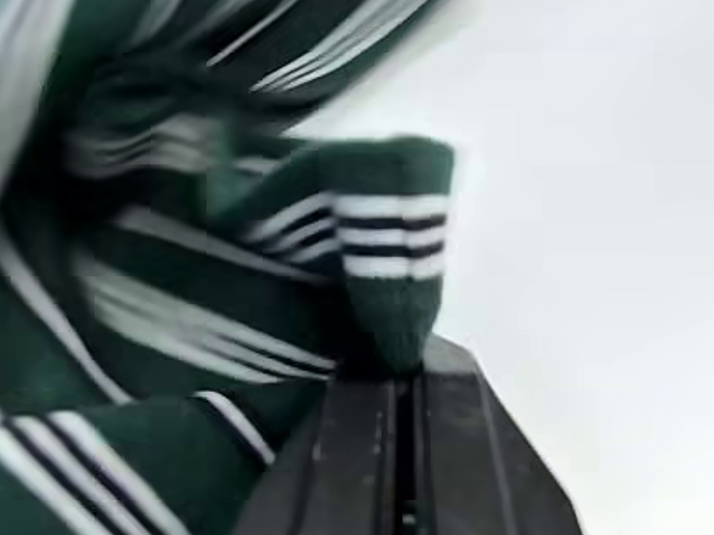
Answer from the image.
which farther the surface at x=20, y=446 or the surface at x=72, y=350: surface at x=72, y=350
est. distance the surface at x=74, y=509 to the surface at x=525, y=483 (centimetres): 6.1
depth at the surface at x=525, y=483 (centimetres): 5.9
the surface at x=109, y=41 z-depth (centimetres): 8.8
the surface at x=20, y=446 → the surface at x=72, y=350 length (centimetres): 2.3
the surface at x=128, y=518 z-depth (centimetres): 7.6
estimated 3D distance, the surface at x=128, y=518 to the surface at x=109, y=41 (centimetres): 7.0
